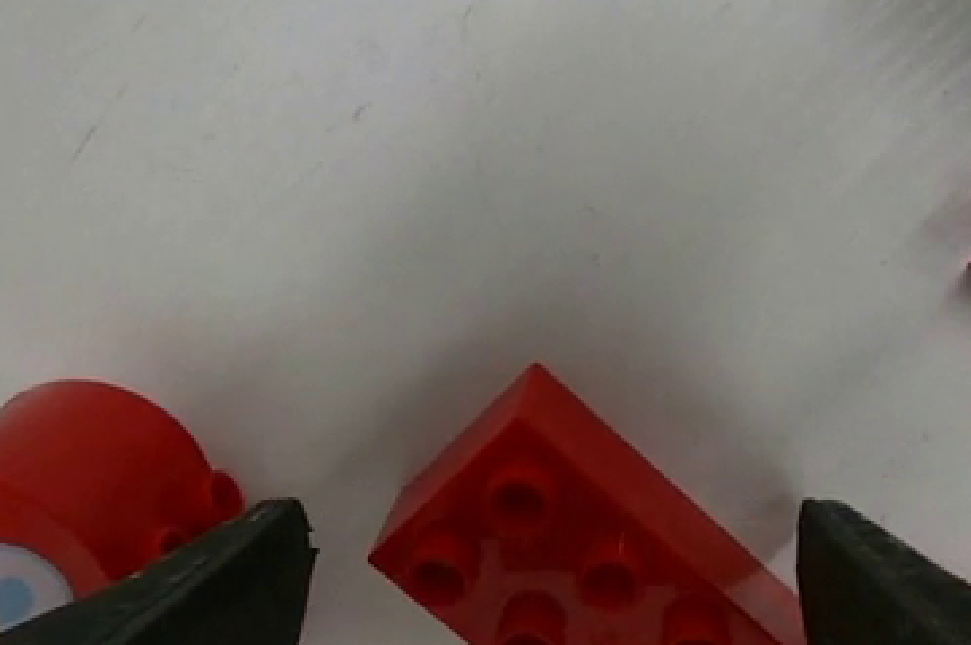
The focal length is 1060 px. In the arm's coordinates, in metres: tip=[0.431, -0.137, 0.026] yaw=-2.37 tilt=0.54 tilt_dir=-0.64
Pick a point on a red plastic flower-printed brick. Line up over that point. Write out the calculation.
Red plastic flower-printed brick: pixel (539, 538)
Spot straight below the gripper: (544, 521)
Gap right in the image: about 0.001 m
Gap up in the image: about 0.006 m
Image right, in the arm's axes = (cos(yaw), sin(yaw)) = (cos(-2.37), sin(-2.37)) = (-0.717, -0.697)
Image up, in the arm's axes = (-sin(yaw), cos(yaw)) = (0.697, -0.717)
Move = gap right * image right + gap up * image up = 0.001 * (-0.717, -0.697) + 0.006 * (0.697, -0.717) = (0.003, -0.005) m
New position = tip + move = (0.431, -0.137) + (0.003, -0.005) = (0.434, -0.142) m
Length of the move = sqrt(0.003^2 + (-0.005)^2) = 0.006 m
Lined up already (within 0.02 m)? 0.006 < 0.02, so yes
